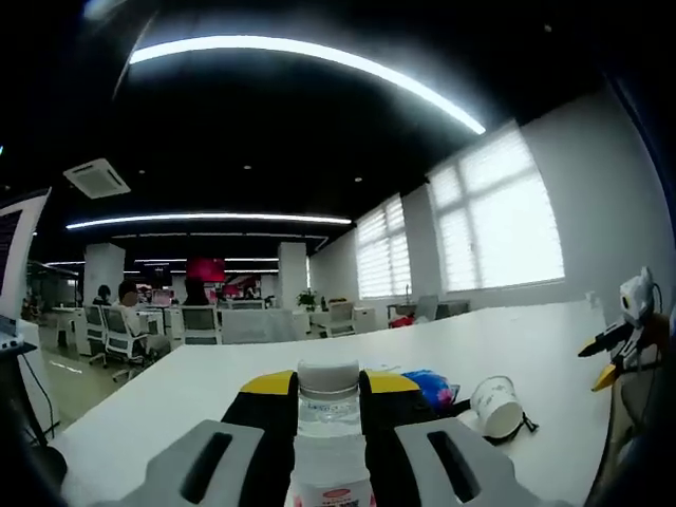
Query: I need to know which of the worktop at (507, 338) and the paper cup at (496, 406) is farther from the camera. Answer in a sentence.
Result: Of the pair the worktop at (507, 338) and the paper cup at (496, 406), the one farther out is the worktop.
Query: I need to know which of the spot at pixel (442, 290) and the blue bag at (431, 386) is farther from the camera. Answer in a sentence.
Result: Of the pair the spot at pixel (442, 290) and the blue bag at (431, 386), the one farther out is the spot at pixel (442, 290).
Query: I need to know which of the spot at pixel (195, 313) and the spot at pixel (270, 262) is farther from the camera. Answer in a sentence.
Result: Of the pair the spot at pixel (195, 313) and the spot at pixel (270, 262), the one farther out is the spot at pixel (270, 262).
